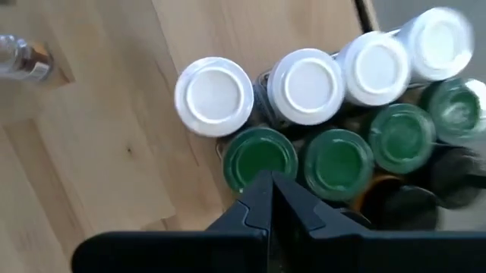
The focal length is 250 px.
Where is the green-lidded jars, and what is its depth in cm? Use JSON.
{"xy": [262, 155], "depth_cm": 14.3}
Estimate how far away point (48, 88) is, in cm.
26.3
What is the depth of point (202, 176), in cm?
28.9
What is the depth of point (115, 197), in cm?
27.9
